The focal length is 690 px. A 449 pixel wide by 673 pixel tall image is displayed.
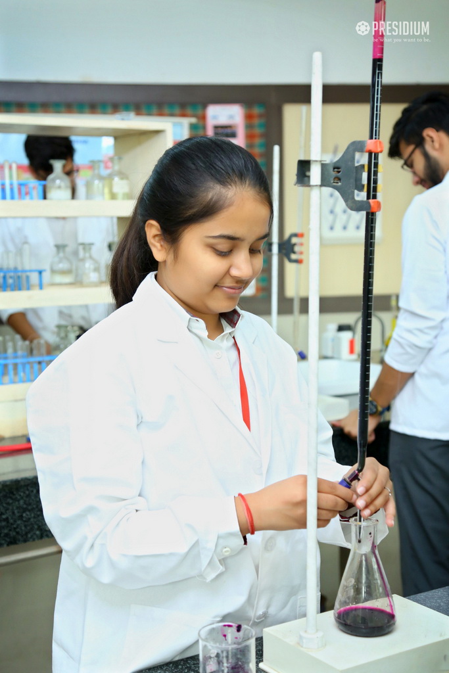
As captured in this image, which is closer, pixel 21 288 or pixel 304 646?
pixel 304 646

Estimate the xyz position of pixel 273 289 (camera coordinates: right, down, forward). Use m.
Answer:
(0.18, -0.17, 2.51)

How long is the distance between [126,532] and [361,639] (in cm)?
33

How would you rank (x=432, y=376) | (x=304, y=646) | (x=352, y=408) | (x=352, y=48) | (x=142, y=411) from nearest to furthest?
(x=304, y=646), (x=142, y=411), (x=432, y=376), (x=352, y=408), (x=352, y=48)

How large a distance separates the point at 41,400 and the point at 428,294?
145cm

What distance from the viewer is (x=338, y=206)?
3652 mm

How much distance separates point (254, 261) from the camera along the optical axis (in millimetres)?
1041

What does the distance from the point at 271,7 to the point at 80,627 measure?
3109mm

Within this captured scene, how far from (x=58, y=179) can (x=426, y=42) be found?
239 cm

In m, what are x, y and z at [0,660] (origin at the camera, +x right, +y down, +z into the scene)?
(-0.76, 1.10, 2.36)

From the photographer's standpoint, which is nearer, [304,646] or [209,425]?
[304,646]

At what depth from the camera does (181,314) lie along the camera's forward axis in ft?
3.60

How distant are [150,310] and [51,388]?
20 cm

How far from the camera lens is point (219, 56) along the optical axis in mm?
3359

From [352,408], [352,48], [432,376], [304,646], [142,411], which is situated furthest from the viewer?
[352,48]

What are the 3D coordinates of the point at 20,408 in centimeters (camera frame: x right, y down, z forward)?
(-65, 23, 222)

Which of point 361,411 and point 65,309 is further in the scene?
point 65,309

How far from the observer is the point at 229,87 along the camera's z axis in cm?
340

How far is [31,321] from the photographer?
301 centimetres

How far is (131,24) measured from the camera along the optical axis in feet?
10.5

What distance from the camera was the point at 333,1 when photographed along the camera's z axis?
3430 millimetres

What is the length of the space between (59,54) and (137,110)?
0.42 m

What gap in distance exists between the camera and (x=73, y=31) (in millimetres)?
3119
